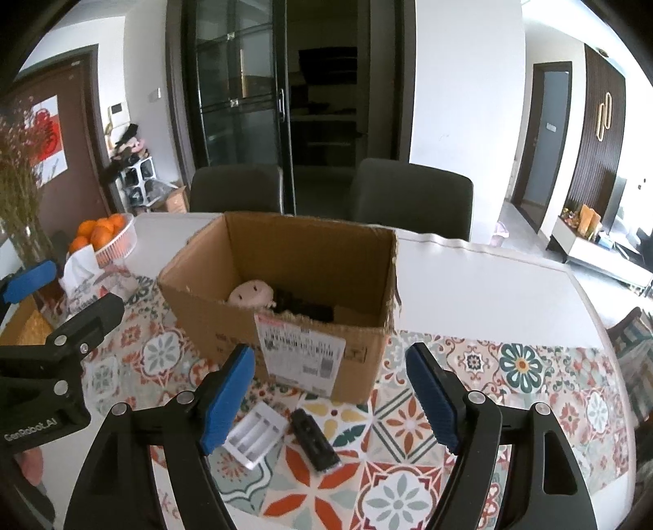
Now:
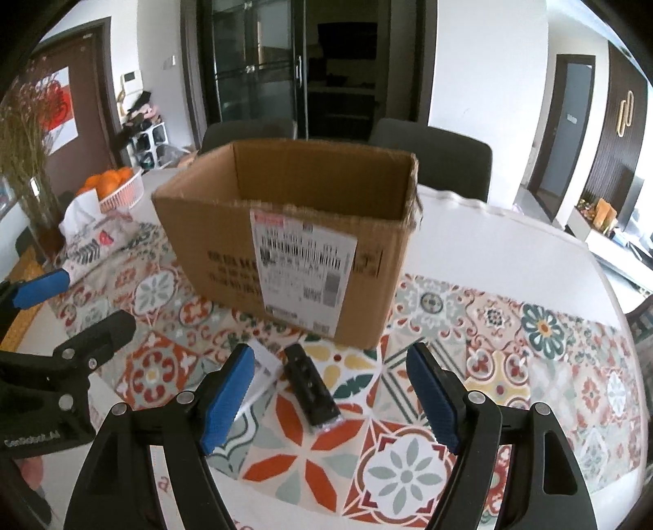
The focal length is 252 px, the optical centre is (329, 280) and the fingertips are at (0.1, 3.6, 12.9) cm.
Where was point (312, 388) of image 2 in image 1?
[315, 443]
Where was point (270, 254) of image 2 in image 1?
[273, 343]
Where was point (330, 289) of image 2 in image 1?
[325, 368]
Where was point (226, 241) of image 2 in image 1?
[233, 329]
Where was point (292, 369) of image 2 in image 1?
[297, 427]
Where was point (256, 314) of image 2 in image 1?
[260, 377]
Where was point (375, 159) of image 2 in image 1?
[360, 235]
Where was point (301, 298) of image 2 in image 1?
[301, 372]
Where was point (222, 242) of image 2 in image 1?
[229, 329]
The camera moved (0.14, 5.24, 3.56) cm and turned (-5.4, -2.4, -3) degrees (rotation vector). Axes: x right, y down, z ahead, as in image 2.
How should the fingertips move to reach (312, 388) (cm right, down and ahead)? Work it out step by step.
Match in image 1: (315, 443)
Lens distortion: too large to triangulate
Depth ≈ 19.3 cm
Right of the camera ≈ -1.5 cm
Down from the camera ≈ 8.8 cm
Offset = (right, down, depth) − fingertips = (-1.5, 8.8, 19.3) − (0.1, 3.6, 12.9) = (-1.6, 5.2, 6.4) cm
Between the fingers? no
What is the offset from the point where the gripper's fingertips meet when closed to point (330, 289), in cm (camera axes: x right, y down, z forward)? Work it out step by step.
Match in image 1: (325, 368)
Lens distortion: too large to triangulate
Depth ≈ 19.2 cm
Right of the camera = (x − centre x) × depth / focal length = (330 − 329) × 19.2 / 252 = 0.1 cm
Down from the camera = (y − centre y) × depth / focal length = (289 − 280) × 19.2 / 252 = 0.7 cm
Offset = (right, down, depth) − fingertips = (0.1, 0.7, 19.2) − (0.1, 3.6, 12.9) = (0.0, -2.9, 6.3) cm
Between the fingers? no
